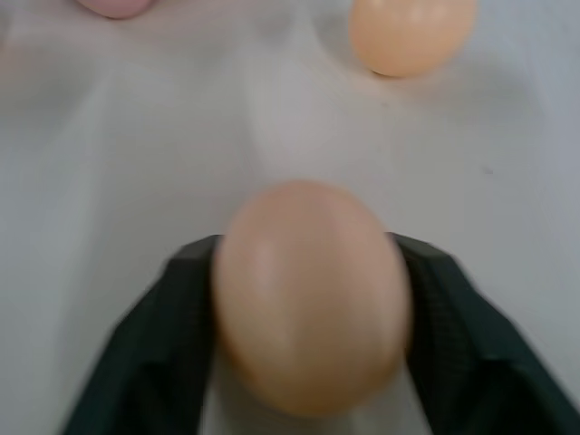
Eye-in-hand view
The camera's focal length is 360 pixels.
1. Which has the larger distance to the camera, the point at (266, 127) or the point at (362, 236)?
The point at (266, 127) is farther.
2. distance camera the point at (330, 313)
Roughly 6.6 cm.
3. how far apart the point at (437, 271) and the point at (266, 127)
Roughly 9.0 cm.
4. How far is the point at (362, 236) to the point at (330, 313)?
Best guess: 1.8 cm.
